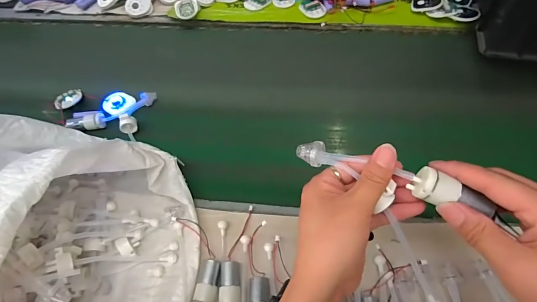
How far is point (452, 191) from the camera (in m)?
0.251
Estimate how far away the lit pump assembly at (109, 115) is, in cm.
58.0
